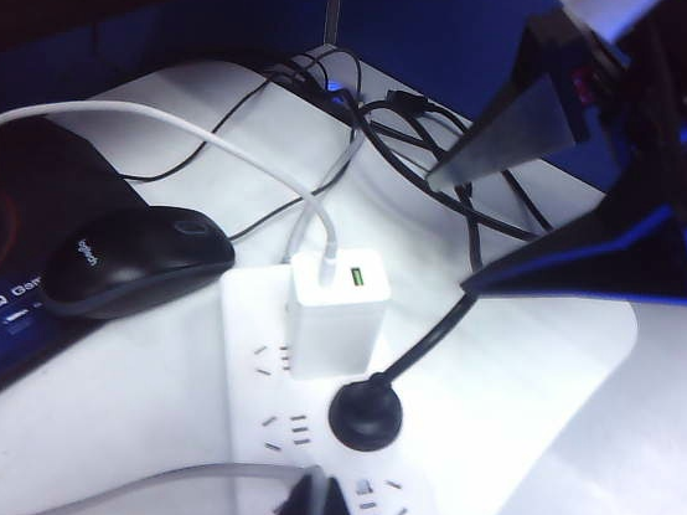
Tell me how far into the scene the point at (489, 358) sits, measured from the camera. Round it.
14 inches
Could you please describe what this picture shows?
A white desk holds a black computer mouse, a white power strip with a charger and a black plug in it, and several tangled cables, with dark gripper parts at the edge.
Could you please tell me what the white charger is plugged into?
The white charger is plugged into the white power strip.
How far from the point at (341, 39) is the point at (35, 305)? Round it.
21 inches
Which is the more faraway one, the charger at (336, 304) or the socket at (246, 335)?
the socket
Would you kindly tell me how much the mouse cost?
I can't tell from a photo.
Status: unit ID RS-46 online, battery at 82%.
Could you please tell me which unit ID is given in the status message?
The unit ID is RS-46.
